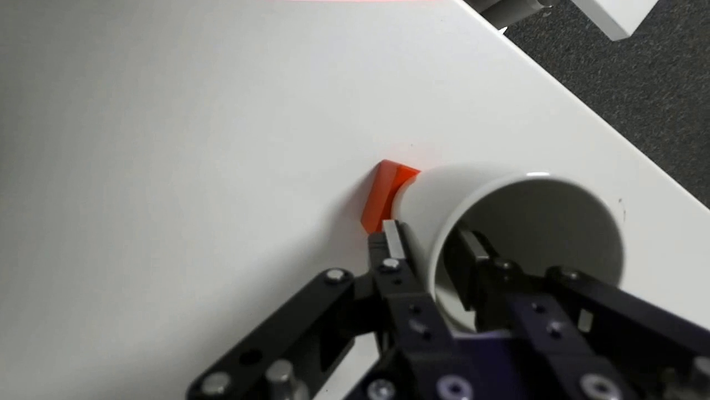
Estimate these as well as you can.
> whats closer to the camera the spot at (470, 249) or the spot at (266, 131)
The spot at (470, 249)
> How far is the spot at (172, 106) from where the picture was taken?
Around 24.7 centimeters
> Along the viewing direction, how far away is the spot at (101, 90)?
Around 24.0 centimeters
